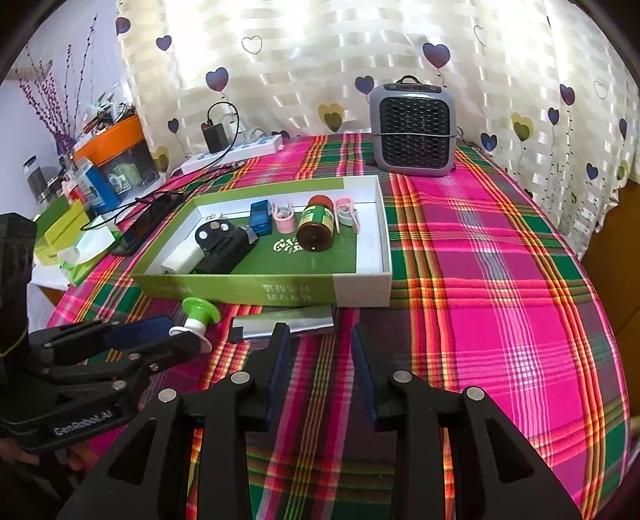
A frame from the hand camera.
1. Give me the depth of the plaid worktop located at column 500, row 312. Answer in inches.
Somewhere near 5.8 in.
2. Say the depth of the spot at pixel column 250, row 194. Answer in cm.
Its depth is about 28.2 cm.
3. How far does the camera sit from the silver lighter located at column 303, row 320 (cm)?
About 16.5 cm.
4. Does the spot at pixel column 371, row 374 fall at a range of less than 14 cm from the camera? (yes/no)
Yes.
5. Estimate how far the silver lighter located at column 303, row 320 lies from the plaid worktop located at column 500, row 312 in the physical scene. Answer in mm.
The distance is about 150 mm.
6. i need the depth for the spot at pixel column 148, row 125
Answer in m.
0.429 m.
